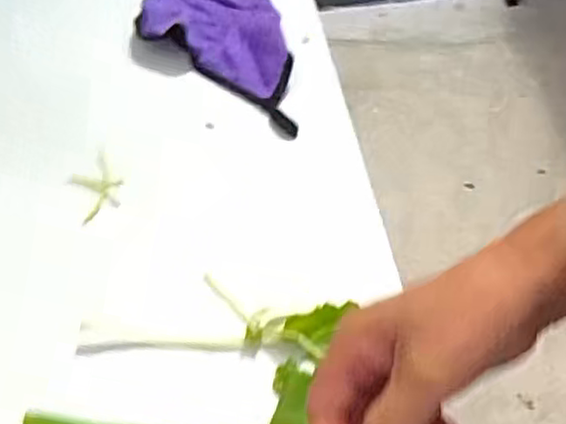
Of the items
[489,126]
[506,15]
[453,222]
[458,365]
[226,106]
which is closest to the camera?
[458,365]

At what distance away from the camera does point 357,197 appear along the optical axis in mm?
522

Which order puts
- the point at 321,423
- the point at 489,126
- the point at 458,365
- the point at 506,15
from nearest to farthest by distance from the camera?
the point at 458,365
the point at 321,423
the point at 489,126
the point at 506,15

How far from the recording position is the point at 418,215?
151.3cm

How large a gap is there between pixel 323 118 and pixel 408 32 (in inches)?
57.74

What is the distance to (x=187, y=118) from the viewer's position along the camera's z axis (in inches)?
23.63

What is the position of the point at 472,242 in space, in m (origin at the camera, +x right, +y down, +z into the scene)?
(0.402, 0.066, 1.464)

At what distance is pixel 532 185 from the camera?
157.0cm

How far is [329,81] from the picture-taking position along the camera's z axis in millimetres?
598

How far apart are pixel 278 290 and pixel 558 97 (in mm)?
1415

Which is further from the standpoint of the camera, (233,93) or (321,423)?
(233,93)

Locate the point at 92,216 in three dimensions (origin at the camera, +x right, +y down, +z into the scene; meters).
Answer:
(-0.146, 0.004, 0.539)

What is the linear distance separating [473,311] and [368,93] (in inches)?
61.52

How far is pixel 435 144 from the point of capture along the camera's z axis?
1.681 metres

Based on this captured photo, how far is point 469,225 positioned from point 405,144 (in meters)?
0.291

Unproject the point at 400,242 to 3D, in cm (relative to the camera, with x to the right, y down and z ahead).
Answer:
(25.0, 6.6, 146.3)

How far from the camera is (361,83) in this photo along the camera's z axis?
1.816 meters

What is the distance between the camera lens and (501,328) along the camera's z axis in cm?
26.8

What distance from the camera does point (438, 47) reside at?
1.879m

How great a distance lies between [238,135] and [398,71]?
1.333 metres

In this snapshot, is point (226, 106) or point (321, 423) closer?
point (321, 423)

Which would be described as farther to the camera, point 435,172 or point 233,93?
point 435,172

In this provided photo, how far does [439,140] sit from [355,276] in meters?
1.245
